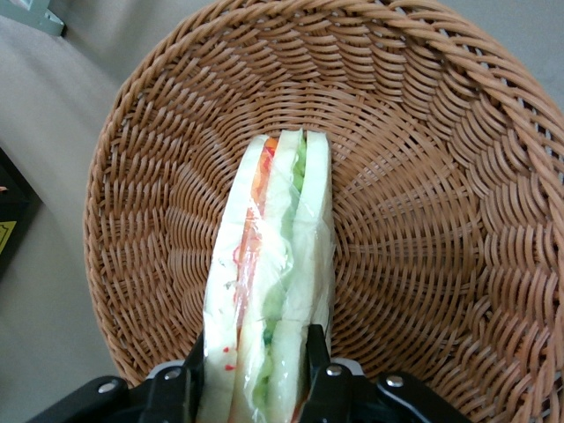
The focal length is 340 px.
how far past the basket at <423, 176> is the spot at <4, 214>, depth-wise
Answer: The range offset of the spot at <4, 214> beyond the basket at <423, 176> is 13.8 cm.
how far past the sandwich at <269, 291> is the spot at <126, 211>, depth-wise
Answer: The range offset of the spot at <126, 211> beyond the sandwich at <269, 291> is 11.5 cm.
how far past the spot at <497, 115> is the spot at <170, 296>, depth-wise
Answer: The range offset of the spot at <170, 296> beyond the spot at <497, 115> is 12.7 cm.
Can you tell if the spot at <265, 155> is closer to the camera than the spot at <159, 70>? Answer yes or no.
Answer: Yes
